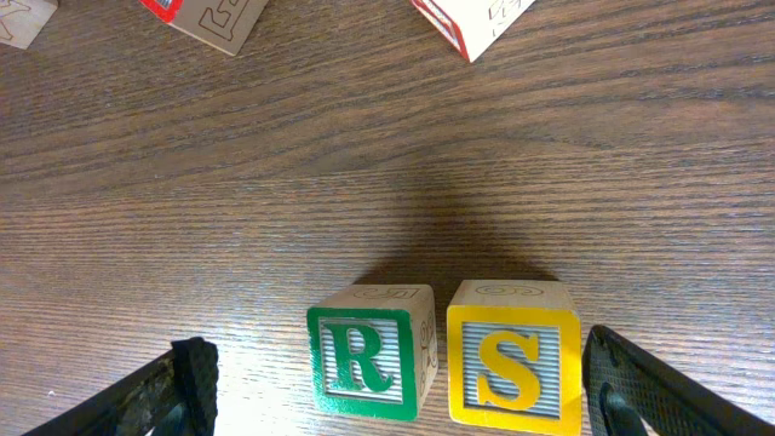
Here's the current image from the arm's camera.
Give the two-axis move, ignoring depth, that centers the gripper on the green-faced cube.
0.3 centimeters to the left, 0.3 centimeters up
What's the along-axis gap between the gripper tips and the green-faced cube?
1.0 centimeters
